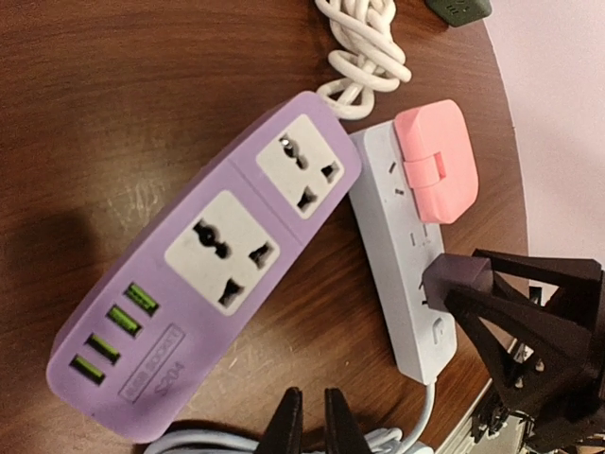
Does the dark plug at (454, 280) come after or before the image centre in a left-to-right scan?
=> After.
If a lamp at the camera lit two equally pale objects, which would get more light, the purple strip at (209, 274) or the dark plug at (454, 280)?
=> The purple strip.
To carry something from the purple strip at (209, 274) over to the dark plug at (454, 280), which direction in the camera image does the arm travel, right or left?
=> Right.
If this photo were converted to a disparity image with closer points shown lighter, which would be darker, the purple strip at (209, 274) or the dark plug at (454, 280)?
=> The dark plug.
